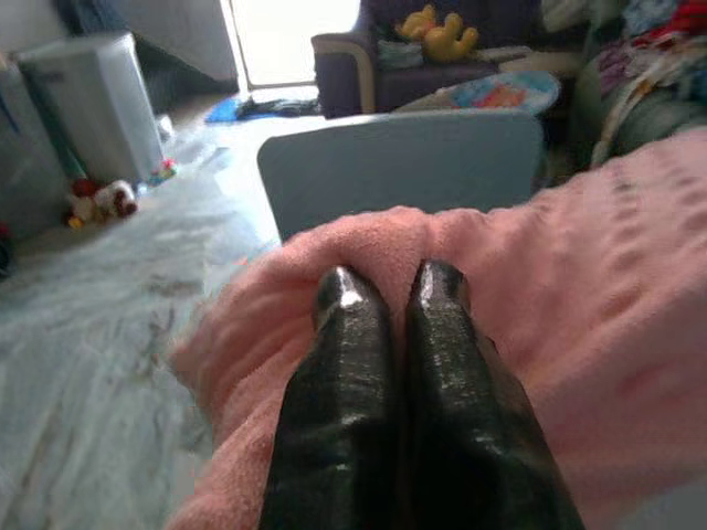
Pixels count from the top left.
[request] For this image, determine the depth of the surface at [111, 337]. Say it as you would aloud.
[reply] One hundred twenty-five centimetres
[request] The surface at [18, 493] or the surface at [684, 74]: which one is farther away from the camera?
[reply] The surface at [684, 74]
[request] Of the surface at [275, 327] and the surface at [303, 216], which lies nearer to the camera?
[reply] The surface at [275, 327]
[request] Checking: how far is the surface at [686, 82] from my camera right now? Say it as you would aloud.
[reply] One hundred eight centimetres
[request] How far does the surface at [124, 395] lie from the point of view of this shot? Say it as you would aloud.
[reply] One hundred nine centimetres
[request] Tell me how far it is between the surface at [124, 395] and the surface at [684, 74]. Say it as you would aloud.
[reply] One hundred fifty-eight centimetres
